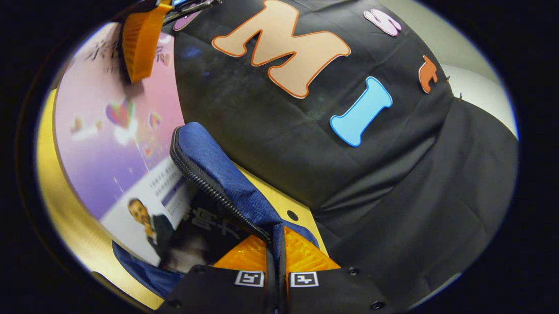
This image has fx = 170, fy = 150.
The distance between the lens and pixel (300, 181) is 25 inches.
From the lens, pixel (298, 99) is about 20 inches away.
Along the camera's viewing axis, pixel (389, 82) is 19 inches out.
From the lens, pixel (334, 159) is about 24 inches away.
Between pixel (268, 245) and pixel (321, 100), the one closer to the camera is pixel (268, 245).
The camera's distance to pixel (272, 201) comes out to 23 inches.
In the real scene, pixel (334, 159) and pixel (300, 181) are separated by 7 inches, point to point.
